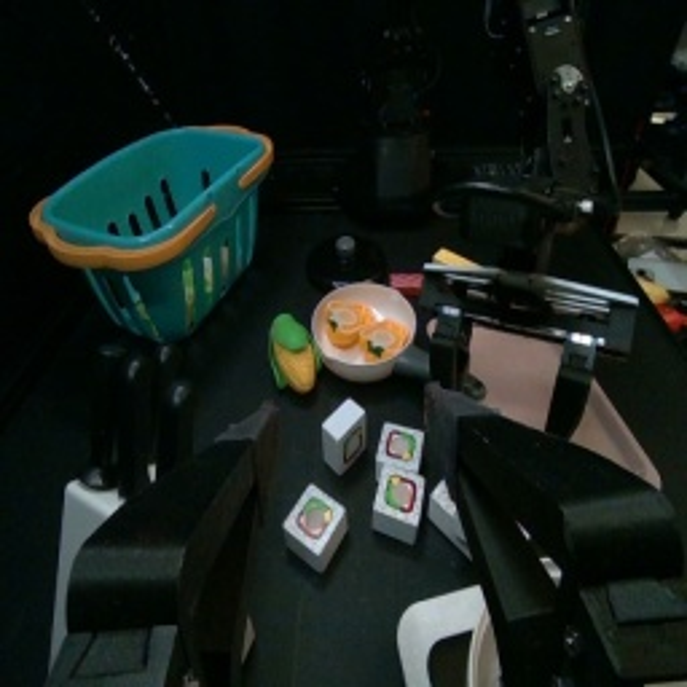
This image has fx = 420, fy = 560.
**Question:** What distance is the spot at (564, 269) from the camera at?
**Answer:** 596 mm

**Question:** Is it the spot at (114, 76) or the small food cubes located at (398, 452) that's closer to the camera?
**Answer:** the small food cubes located at (398, 452)

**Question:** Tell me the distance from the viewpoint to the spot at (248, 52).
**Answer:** 819 mm

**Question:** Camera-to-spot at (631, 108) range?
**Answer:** 882 mm

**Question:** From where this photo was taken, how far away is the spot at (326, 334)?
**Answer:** 511 mm

